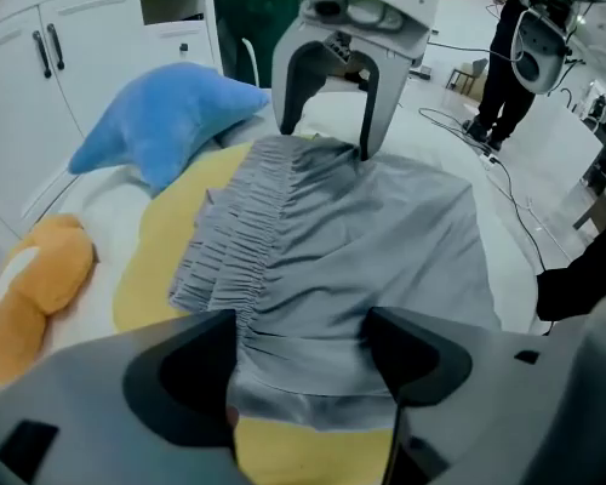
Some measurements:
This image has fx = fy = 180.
[INFO] range the yellow cushion seen at (165, 262) to the point at (473, 226) (mm): 290
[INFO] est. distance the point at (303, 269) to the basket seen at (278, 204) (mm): no basket in view
